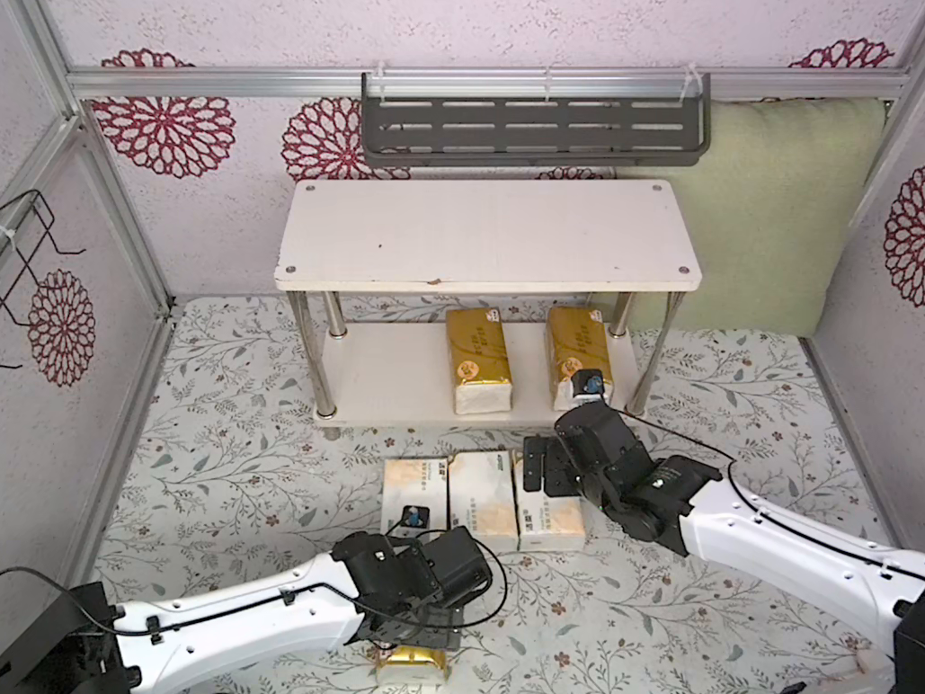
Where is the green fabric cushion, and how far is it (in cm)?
(771, 205), 99.9 cm
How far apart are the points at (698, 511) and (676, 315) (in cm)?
32.8
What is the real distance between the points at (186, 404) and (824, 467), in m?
1.007
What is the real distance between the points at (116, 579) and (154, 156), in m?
0.635
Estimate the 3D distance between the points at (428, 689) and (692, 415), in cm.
58.4
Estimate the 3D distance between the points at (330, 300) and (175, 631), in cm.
64.7
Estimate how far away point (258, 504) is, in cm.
97.8
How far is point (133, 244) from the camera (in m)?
1.155
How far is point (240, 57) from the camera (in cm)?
94.5
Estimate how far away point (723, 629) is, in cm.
86.3
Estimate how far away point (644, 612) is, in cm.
87.4
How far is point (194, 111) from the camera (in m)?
1.000
